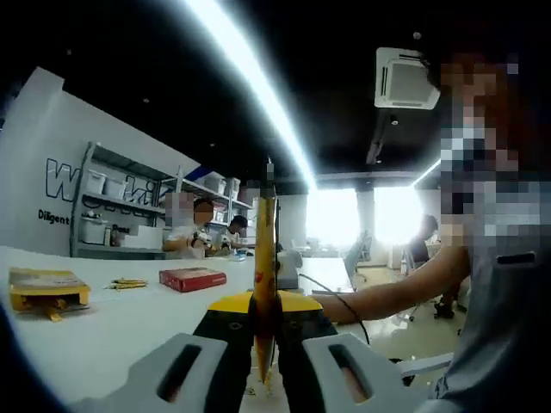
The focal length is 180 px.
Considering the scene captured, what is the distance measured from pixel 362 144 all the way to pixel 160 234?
4.07m

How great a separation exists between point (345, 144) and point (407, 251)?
261.6cm

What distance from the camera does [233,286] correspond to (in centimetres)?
67.7

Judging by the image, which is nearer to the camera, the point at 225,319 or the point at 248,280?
the point at 225,319

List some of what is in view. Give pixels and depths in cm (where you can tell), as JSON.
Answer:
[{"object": "slim yellow coffee stick pouch", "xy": [265, 249], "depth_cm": 10.1}, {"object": "red box", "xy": [191, 278], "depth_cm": 55.8}, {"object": "table", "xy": [112, 327]}, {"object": "opened yellow box", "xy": [47, 288]}]

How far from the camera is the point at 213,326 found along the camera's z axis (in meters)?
0.07

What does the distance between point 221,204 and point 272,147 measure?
64.86 inches

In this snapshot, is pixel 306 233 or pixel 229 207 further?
pixel 306 233

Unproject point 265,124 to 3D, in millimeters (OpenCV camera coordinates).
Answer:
(-104, -1453, 2882)

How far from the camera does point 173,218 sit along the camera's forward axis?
236.1cm

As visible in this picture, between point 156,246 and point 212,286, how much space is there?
1985 millimetres

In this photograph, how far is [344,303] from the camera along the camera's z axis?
0.34 meters

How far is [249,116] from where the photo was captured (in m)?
2.66

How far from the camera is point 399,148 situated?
10.400 feet

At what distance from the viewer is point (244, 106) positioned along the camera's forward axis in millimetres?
2408

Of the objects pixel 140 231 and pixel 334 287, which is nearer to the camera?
pixel 334 287

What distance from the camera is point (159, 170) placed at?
7.196 feet

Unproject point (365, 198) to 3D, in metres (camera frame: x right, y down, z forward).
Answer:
(2.760, -0.319, 4.850)
